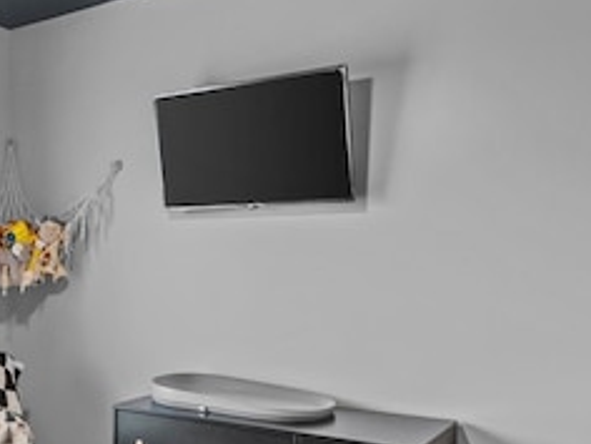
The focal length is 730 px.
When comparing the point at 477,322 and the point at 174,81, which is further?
the point at 174,81

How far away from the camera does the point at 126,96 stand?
333cm

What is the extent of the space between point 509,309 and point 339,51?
113cm

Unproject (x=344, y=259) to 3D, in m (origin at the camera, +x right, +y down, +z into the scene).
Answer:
(0.17, 0.15, 2.84)

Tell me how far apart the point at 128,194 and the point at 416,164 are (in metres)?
1.32

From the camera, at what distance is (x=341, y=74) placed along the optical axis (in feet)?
8.78

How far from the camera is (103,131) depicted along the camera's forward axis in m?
3.38

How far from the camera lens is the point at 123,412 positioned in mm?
2733

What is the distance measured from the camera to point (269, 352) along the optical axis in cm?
297

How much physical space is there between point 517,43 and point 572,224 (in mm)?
620

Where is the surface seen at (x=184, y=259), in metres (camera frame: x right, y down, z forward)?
(-0.50, 0.17, 3.16)

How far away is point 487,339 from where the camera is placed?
8.52 ft

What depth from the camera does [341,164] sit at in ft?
8.97

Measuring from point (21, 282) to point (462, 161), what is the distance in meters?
2.03

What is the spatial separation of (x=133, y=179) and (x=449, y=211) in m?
1.41

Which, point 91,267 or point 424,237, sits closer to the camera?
point 424,237

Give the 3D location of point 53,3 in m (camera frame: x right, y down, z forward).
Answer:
(-1.15, -1.03, 3.38)

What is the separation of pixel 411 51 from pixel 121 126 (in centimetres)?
135

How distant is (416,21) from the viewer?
9.06 feet

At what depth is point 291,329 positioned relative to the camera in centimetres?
292

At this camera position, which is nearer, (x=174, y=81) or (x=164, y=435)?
(x=164, y=435)
